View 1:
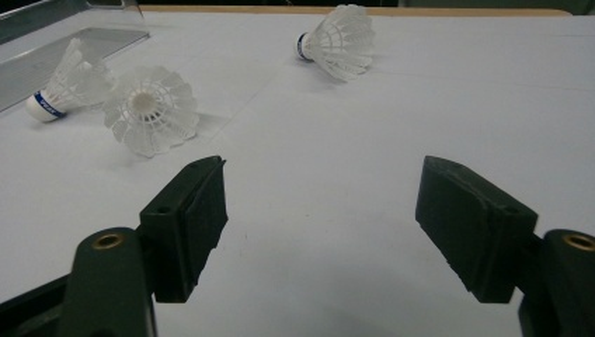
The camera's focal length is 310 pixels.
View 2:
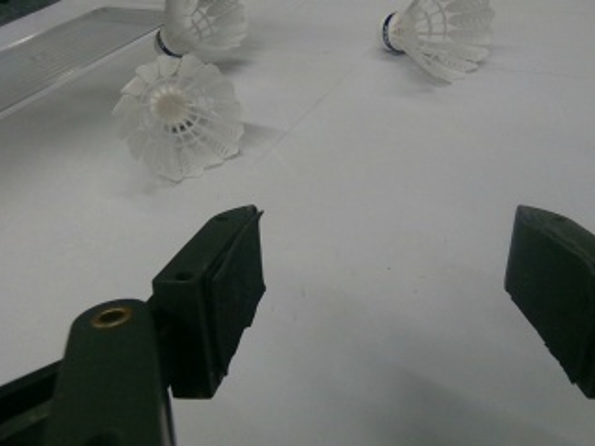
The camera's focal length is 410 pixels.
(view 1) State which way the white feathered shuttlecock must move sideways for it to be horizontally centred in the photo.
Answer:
Right.
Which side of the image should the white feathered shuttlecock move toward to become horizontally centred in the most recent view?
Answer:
Right.
